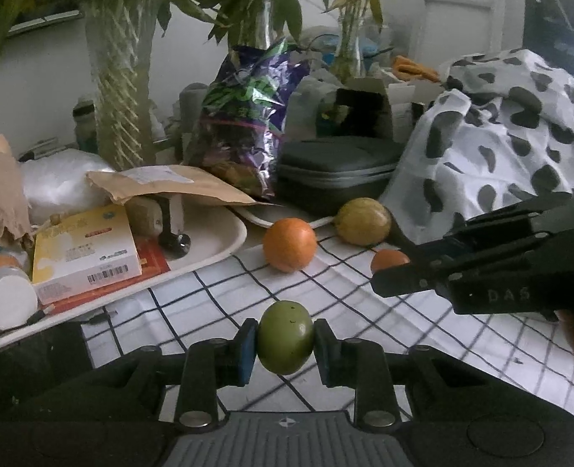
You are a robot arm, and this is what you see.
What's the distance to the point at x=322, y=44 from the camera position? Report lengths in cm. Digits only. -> 90.4
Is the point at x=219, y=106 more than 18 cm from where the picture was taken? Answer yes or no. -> Yes.
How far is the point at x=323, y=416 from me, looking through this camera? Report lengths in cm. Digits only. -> 6.0
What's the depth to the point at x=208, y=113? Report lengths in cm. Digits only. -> 36.5
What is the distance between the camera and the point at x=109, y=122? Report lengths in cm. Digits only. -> 32.4
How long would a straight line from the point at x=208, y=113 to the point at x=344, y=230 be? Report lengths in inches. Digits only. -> 8.7
